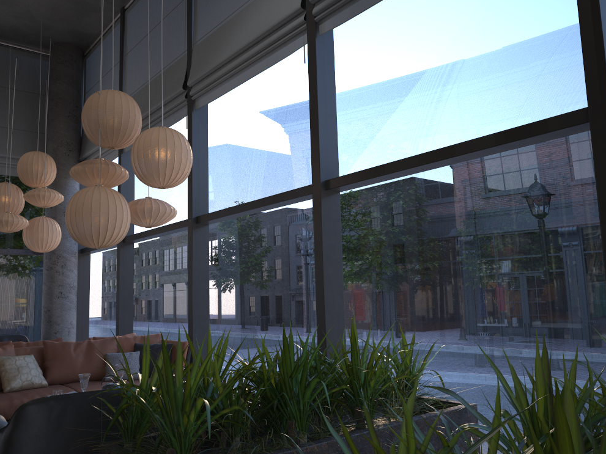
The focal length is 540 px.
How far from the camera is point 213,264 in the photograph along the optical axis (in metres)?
5.71

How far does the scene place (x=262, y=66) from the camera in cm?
490

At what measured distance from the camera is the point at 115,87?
7.82 metres

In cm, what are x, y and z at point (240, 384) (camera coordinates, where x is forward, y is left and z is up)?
(252, 29, -73)

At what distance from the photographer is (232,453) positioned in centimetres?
230

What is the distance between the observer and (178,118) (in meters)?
6.18

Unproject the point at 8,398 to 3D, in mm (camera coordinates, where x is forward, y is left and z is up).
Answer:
(4490, 2450, -1423)

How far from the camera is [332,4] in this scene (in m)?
4.14

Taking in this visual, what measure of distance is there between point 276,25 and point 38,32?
557 centimetres

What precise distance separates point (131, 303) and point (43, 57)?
4.70 meters

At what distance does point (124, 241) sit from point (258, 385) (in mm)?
5318

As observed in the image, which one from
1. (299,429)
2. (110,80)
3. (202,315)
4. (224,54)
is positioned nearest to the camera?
(299,429)

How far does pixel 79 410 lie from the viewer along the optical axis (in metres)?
2.48

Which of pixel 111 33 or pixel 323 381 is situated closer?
pixel 323 381

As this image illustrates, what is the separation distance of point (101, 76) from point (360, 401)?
3.53m

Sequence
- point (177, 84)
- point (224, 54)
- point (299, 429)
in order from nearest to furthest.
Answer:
point (299, 429), point (224, 54), point (177, 84)

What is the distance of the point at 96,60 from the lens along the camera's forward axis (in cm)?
860

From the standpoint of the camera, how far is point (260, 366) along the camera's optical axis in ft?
8.10

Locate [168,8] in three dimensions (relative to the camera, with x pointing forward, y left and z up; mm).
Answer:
(6566, 1632, 2649)

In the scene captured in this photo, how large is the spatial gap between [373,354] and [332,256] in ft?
5.05

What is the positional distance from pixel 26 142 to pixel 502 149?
792 centimetres

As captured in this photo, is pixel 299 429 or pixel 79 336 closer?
pixel 299 429

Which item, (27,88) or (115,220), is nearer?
(115,220)
